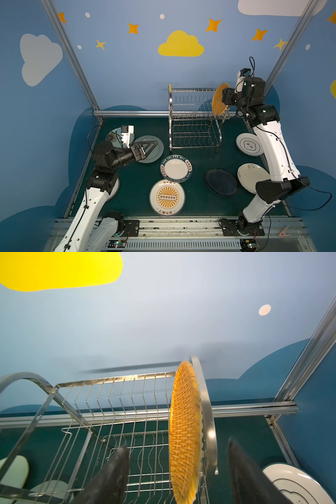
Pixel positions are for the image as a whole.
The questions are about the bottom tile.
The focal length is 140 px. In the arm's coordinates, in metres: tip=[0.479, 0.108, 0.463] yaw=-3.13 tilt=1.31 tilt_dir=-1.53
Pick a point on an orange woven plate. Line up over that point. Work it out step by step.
Orange woven plate: at (184, 433)
Spot straight below the gripper: (182, 490)
Offset right in the picture ~ 0.008 m
Offset up in the picture ~ 0.060 m
Picture right, in the arm's axes = (cos(yaw), sin(yaw)) = (cos(-3.13), sin(-3.13)) = (-1.000, -0.012)
Picture up, in the arm's axes = (-sin(yaw), cos(yaw)) = (0.012, -1.000)
Move = offset right * picture right + offset up * picture up = 0.008 * (-1.000, -0.012) + 0.060 * (0.012, -1.000) = (-0.007, -0.060) m
Target = tip + move = (0.479, 0.108) + (-0.007, -0.060) = (0.472, 0.048) m
Length of the move = sqrt((-0.007)**2 + (-0.060)**2) = 0.060 m
Already lined up (within 0.02 m)? 0.060 >= 0.02, so no
